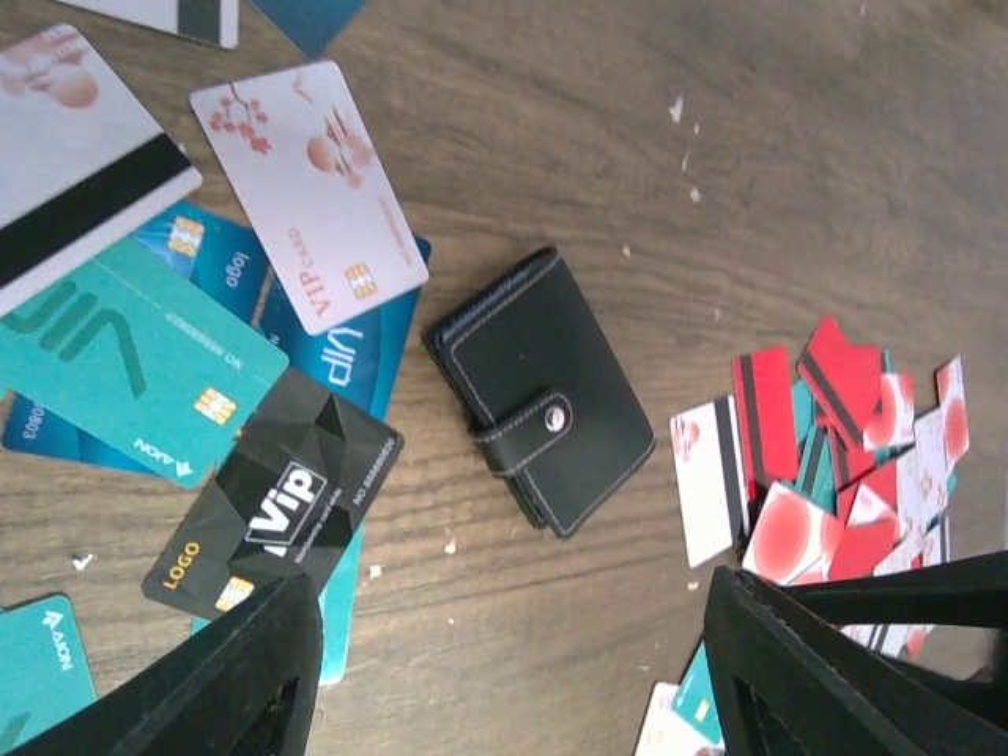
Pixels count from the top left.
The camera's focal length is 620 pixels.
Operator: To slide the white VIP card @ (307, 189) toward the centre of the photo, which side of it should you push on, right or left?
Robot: Left.
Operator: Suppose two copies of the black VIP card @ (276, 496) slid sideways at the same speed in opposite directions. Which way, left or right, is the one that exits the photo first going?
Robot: Left.
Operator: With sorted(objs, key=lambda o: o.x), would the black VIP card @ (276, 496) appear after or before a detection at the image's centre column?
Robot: Before.
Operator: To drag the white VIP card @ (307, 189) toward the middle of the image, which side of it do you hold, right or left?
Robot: Right.
